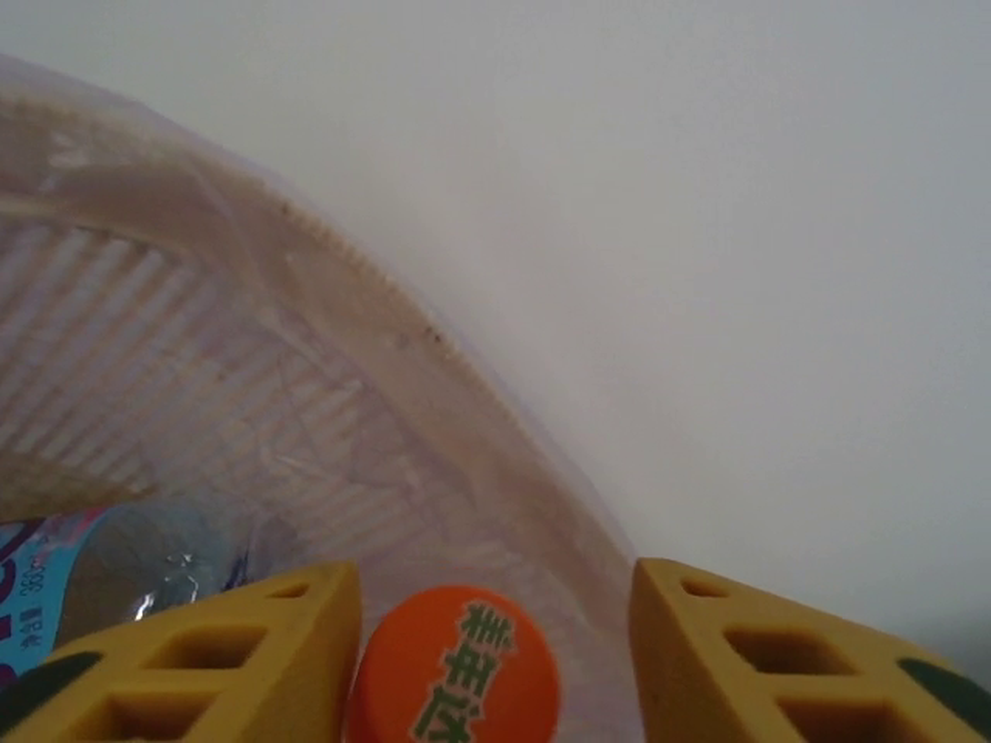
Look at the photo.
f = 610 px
Tell me how far the end effector's fingertips are from the bin at column 233, row 389. In inches, please. Tell me briefly.
=> 2.7 in.
How far are the fingers' ends from the orange-capped bottle at column 457, row 669? In inches, please. Tell me briefly.
=> About 0.7 in straight-line.
